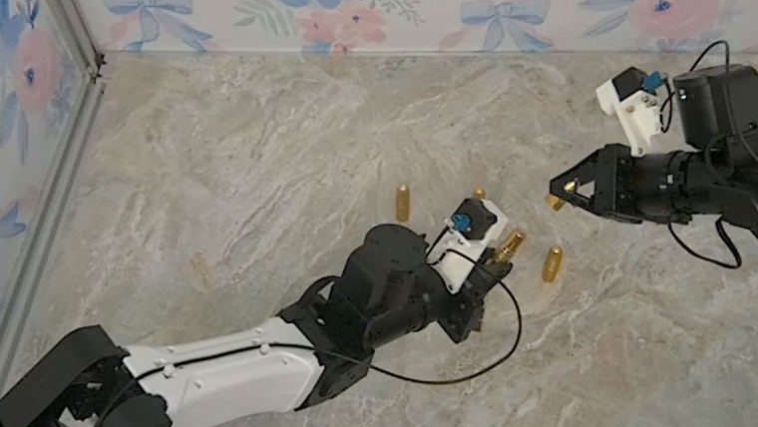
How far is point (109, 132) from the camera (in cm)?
113.9
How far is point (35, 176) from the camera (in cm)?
113.4
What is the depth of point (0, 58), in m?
1.013
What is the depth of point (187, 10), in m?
1.203
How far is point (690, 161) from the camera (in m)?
0.652
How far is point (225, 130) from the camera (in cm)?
113.7
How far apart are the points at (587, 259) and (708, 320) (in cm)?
16.5
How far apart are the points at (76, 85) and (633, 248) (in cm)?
92.9
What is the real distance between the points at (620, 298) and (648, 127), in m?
0.336
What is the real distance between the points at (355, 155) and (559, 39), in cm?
41.1
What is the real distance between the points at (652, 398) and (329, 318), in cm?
43.9
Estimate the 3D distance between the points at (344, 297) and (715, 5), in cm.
84.7
